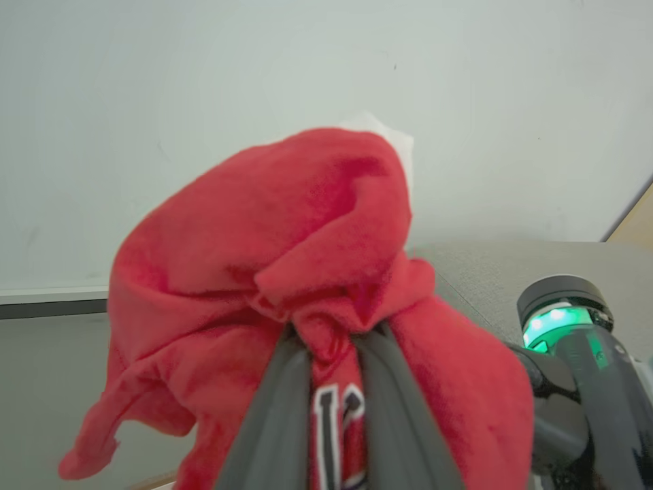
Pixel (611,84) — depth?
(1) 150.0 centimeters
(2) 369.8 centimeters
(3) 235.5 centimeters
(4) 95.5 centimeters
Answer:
4
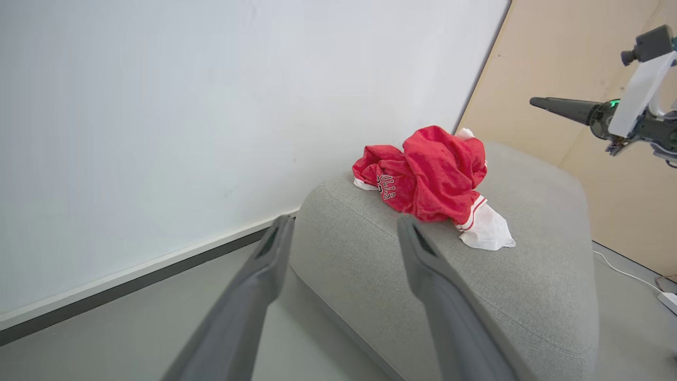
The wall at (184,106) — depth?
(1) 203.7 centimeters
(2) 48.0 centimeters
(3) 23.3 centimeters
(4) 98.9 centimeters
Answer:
2
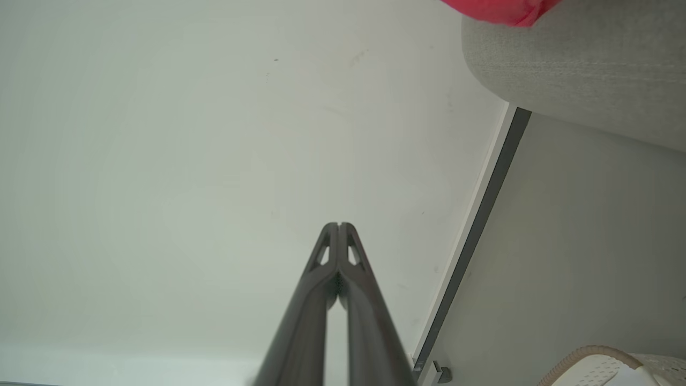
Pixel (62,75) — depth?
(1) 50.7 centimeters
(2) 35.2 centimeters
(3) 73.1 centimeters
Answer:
1
